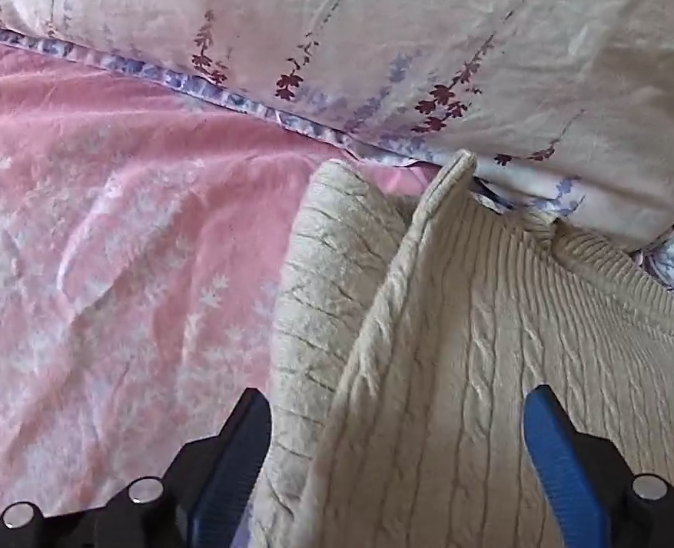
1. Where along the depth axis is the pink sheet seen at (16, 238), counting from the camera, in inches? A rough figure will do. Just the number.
6
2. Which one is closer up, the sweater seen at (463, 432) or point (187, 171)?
sweater seen at (463, 432)
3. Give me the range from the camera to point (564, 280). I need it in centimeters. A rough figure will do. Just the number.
26
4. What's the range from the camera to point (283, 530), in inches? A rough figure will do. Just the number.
5
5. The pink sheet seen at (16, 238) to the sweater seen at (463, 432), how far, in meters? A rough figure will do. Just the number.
0.18
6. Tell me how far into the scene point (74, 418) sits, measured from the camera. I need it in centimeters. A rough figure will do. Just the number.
13
